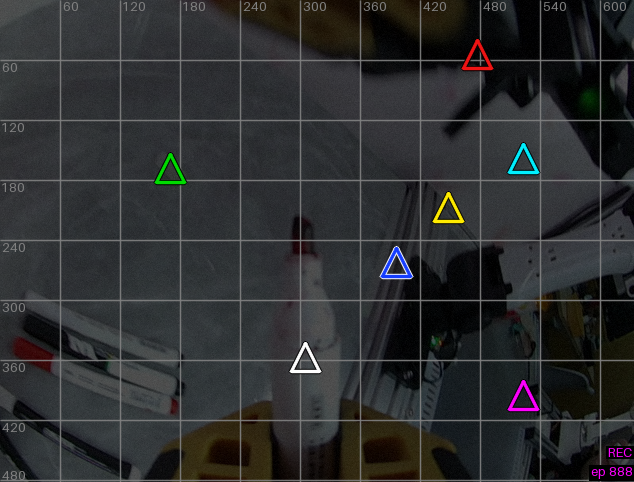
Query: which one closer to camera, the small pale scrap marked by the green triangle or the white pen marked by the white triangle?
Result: The white pen
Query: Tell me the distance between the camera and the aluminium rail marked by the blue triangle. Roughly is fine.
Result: 0.47 metres
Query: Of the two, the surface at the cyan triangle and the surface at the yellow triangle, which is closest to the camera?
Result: The surface at the cyan triangle
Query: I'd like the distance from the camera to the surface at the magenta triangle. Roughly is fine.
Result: 0.57 metres
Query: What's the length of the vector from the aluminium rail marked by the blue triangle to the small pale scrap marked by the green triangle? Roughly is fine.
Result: 0.33 metres
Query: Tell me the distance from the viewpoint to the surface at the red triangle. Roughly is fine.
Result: 0.06 metres
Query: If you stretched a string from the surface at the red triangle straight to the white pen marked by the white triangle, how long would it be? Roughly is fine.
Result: 0.08 metres
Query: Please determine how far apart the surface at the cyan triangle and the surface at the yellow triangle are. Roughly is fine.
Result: 0.20 metres
